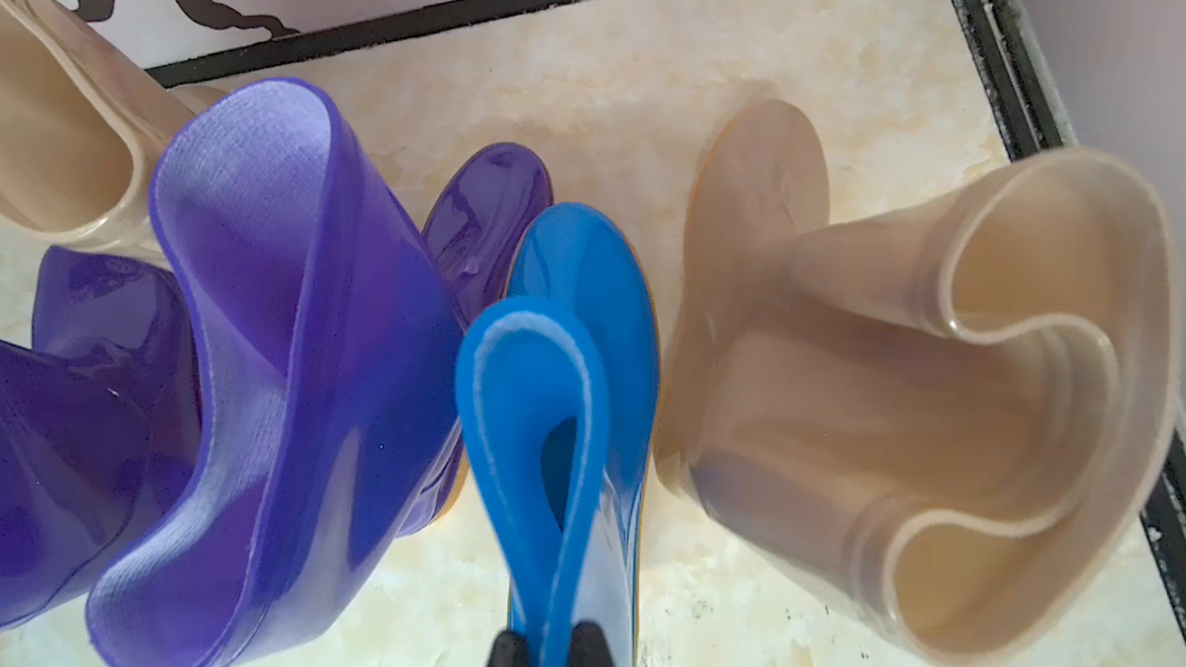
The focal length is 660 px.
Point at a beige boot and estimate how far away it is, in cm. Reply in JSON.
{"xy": [954, 319], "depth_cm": 16.9}
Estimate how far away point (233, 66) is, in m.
0.554
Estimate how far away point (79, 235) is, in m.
0.202
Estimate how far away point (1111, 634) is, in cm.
37.0
